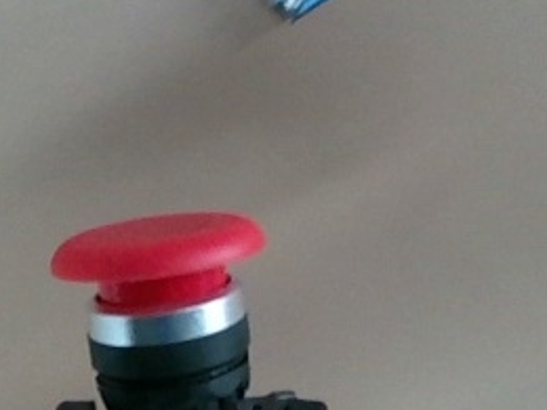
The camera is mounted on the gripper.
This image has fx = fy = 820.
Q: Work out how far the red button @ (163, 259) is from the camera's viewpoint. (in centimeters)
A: 14.3 cm
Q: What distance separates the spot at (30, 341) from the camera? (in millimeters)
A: 455 mm
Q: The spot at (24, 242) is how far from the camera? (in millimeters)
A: 431 mm
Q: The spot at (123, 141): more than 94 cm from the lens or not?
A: no
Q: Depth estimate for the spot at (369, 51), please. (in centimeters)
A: 40.6 cm
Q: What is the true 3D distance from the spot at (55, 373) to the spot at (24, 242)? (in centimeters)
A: 8.3 cm
